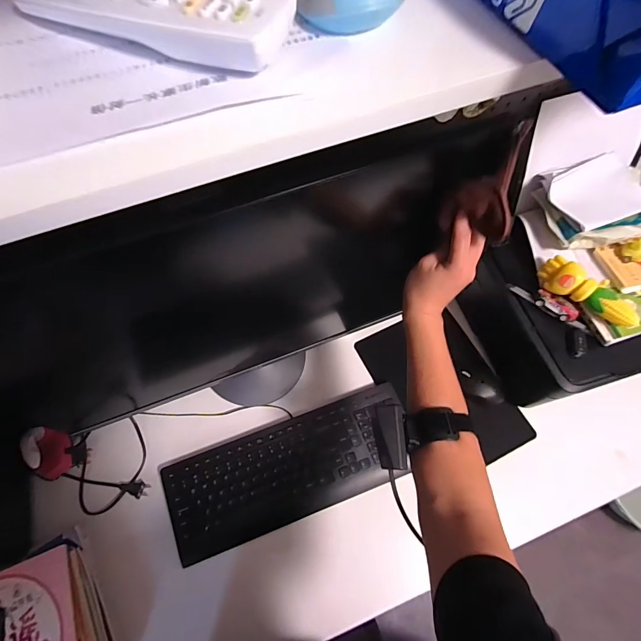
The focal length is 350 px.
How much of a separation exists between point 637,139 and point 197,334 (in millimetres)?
831

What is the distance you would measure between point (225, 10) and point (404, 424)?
369 mm

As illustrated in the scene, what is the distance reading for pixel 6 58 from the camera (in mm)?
187

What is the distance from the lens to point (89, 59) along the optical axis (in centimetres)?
19.1

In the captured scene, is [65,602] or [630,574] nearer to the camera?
[65,602]

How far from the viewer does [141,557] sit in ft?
1.736

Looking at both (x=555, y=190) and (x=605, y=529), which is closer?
(x=555, y=190)

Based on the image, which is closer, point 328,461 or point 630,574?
point 328,461

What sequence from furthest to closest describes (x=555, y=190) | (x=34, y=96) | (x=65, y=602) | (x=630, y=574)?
(x=630, y=574) → (x=555, y=190) → (x=65, y=602) → (x=34, y=96)

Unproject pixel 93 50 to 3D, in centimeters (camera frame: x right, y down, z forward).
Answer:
(-12.9, -15.2, 19.3)

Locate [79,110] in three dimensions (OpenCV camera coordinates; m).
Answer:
(-0.123, -0.106, 0.172)

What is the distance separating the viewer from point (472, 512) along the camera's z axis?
0.327 metres

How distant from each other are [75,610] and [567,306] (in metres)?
0.814

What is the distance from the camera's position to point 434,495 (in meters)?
0.353

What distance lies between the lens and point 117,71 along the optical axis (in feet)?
0.611

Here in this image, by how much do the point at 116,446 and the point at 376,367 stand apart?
0.475 meters

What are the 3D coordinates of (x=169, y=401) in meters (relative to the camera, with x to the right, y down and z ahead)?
(-0.257, 0.138, 0.575)

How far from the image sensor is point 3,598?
1.407 feet

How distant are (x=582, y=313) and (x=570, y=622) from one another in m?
1.106

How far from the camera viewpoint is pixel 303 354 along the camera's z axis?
0.661 metres

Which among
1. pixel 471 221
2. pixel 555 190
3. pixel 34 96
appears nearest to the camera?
pixel 34 96

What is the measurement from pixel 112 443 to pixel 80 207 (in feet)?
1.796

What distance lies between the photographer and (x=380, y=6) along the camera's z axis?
0.197 m
